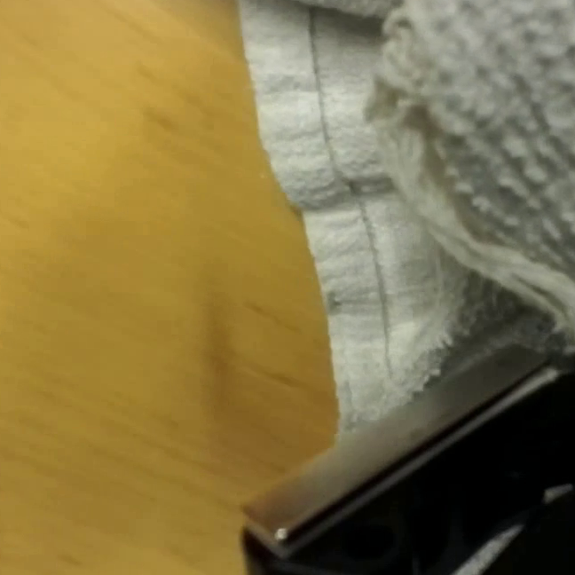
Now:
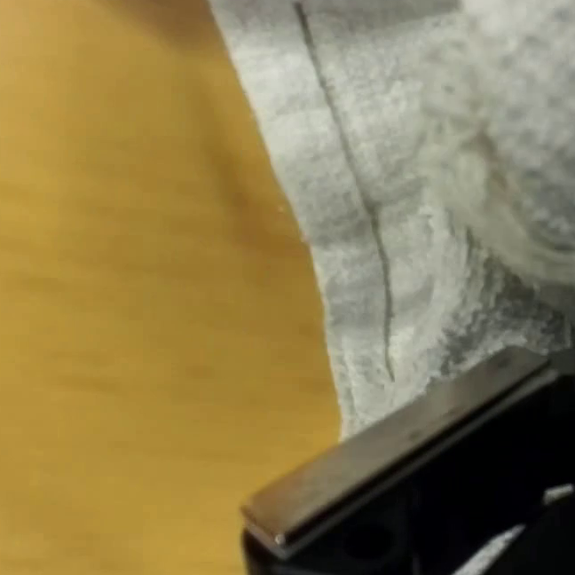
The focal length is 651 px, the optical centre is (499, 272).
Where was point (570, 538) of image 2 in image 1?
on the gripper
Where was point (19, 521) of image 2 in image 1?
out of view
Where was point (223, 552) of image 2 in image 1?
out of view
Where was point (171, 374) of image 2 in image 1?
[44, 550]
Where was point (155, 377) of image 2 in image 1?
[29, 549]
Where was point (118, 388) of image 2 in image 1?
out of view
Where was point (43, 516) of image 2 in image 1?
out of view
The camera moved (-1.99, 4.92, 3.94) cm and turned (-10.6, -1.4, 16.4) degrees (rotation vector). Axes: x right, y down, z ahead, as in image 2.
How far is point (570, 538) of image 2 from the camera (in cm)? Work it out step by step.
Match in image 1: it moves with the camera, so can't triangulate
Estimated depth ≈ 9.1 cm
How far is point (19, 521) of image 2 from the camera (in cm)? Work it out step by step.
Match in image 1: out of view, so can't triangulate
Estimated depth ≈ 16.7 cm
